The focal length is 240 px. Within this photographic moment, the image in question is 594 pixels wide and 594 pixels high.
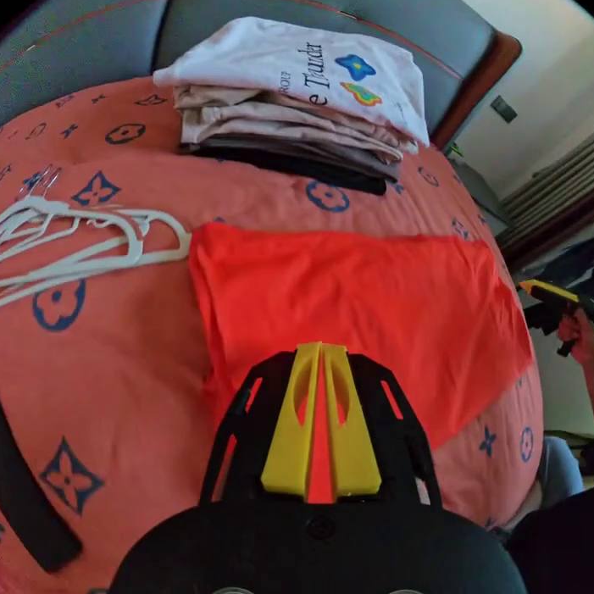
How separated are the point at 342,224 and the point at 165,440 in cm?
32.9

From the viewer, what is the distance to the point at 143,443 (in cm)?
14.3

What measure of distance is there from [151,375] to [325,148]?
36.4cm

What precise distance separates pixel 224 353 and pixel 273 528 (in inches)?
5.66

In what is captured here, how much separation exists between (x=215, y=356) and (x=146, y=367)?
0.219 feet

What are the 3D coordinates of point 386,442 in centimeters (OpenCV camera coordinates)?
(2.9, 4.5, 6.3)

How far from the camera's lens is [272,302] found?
21.0 cm

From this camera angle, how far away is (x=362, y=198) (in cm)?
38.3

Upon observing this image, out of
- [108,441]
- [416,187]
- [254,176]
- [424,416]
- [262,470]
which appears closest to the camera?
[262,470]

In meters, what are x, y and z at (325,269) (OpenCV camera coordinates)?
(0.030, -0.030, 0.251)

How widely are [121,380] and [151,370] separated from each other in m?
0.029

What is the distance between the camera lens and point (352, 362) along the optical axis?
0.339 ft

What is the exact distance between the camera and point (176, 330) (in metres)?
0.196

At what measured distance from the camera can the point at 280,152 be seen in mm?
335

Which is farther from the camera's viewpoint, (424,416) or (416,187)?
(416,187)

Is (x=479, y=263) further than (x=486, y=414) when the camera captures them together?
Yes

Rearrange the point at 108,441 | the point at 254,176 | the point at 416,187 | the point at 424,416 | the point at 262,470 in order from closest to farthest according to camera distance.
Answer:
the point at 262,470 → the point at 108,441 → the point at 424,416 → the point at 254,176 → the point at 416,187

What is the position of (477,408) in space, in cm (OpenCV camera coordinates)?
(26.0, 14.7, 25.4)

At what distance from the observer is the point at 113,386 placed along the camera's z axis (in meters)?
0.156

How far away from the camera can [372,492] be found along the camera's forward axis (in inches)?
1.94

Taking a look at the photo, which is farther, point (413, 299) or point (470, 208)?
point (470, 208)

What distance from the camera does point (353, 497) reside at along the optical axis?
0.162ft
